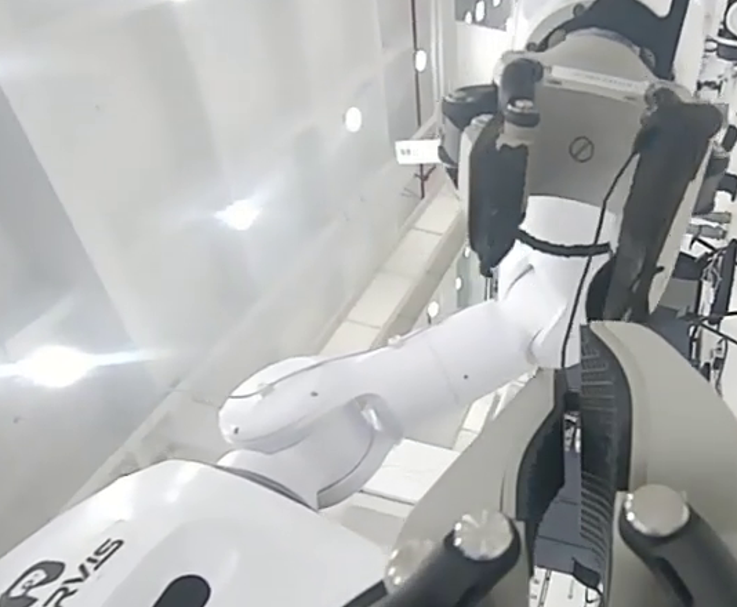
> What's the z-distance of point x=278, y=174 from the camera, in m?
I'd estimate 6.721 metres.
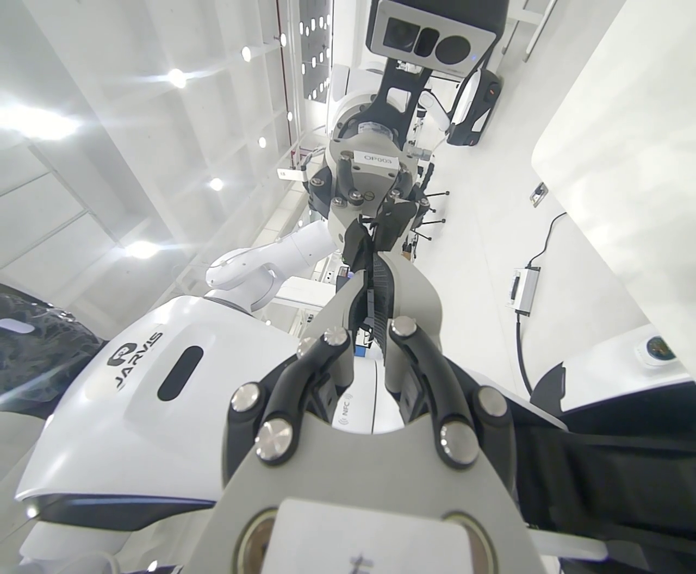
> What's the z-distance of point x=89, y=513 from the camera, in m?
I'd estimate 0.256 metres.
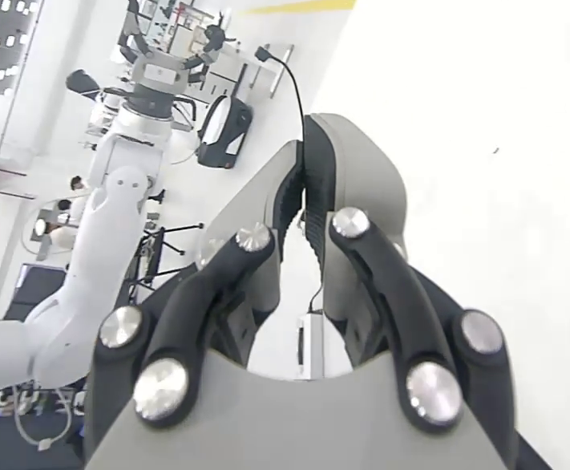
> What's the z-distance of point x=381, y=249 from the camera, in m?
I'd estimate 0.086 metres.
